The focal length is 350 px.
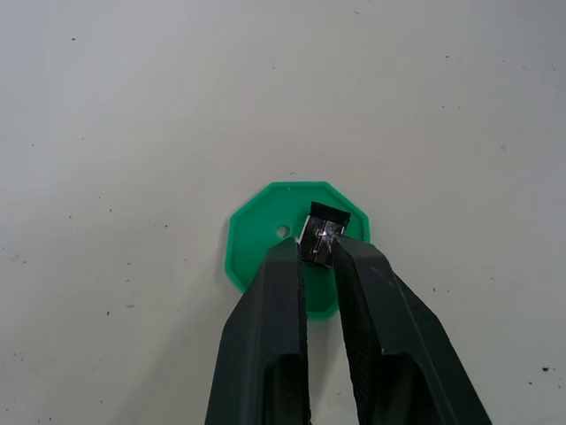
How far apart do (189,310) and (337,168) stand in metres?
0.074

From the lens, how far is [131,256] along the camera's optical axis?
0.127 meters

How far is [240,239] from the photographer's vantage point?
0.384ft

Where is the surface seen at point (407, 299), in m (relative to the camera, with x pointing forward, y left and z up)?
(0.069, -0.025, -0.017)

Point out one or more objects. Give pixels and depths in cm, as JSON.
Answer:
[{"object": "receiver", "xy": [320, 235], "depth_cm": 10.9}, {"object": "green disc", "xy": [252, 235], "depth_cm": 11.7}]

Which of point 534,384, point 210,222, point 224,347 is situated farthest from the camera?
point 210,222

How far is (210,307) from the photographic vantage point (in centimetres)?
11.5

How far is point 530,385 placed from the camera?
3.80 inches

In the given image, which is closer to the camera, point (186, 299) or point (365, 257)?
point (365, 257)

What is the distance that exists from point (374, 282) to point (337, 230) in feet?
0.133

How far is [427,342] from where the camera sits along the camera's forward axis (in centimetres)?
6.3

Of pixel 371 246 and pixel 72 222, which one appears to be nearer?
pixel 371 246

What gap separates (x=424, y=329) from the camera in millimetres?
64

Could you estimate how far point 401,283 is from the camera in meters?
0.072

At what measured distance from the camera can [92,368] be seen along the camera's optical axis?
11.1 cm

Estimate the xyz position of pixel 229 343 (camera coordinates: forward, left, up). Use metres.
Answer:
(0.066, 0.010, -0.024)

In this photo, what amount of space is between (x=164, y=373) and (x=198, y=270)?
0.110ft

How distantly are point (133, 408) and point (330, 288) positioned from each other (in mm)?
69
